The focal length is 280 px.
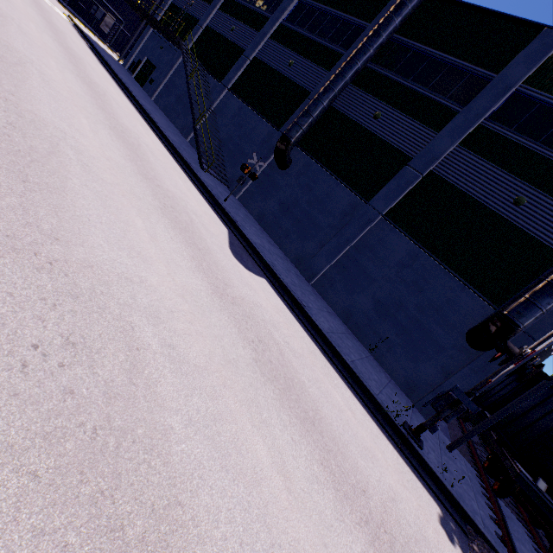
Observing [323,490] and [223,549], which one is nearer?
[223,549]

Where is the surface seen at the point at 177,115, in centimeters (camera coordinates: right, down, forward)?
(-837, -1363, 2339)

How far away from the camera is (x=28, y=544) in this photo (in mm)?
1706

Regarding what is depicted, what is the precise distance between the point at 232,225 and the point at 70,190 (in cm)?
747

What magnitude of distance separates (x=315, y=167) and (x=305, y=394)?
13589 mm

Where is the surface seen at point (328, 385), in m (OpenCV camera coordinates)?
(1.34, 2.80, 7.07)

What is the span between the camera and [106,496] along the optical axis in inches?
84.9

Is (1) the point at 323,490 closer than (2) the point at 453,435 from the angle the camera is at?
Yes

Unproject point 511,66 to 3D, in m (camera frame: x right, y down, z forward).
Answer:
(10.25, -9.15, 12.08)

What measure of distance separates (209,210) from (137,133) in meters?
5.00

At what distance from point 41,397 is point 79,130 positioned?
7.85 metres

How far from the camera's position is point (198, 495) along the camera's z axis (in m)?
2.67

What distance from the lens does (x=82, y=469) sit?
2.17 meters

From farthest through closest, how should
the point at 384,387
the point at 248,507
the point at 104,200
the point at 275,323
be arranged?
the point at 384,387
the point at 275,323
the point at 104,200
the point at 248,507

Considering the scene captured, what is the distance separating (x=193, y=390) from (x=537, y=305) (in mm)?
11228

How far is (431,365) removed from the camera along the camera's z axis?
11531 millimetres

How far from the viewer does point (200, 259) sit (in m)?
7.01

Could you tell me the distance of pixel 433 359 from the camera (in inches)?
454

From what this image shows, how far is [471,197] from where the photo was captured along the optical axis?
473 inches

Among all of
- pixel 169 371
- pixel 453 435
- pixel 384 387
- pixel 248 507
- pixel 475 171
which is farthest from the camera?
pixel 453 435

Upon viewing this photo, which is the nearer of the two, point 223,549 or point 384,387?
point 223,549

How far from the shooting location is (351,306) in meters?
13.5

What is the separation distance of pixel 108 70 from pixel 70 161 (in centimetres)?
2083
